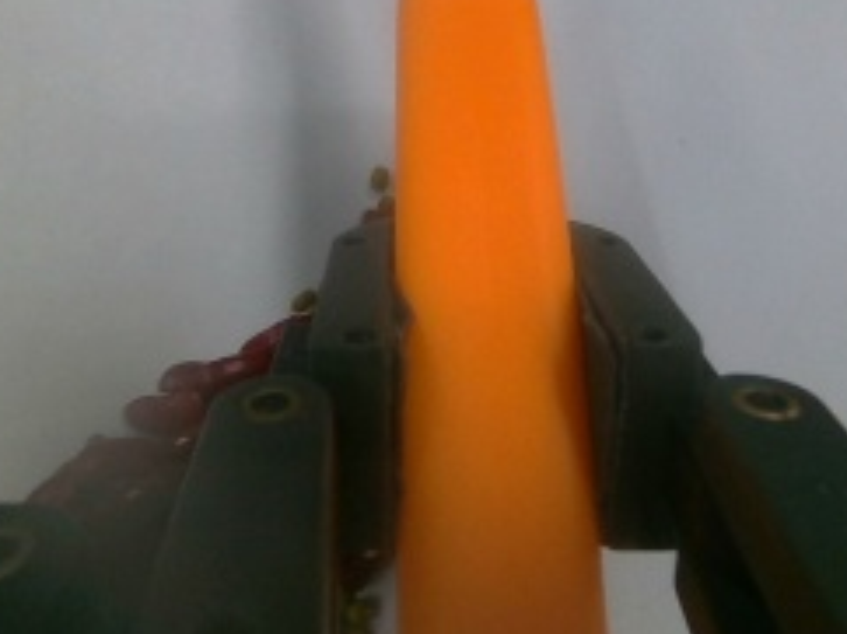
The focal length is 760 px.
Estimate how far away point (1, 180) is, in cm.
16.2
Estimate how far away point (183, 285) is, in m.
0.156
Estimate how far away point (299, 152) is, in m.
0.174
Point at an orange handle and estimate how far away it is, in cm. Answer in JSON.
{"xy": [498, 541], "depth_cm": 7.4}
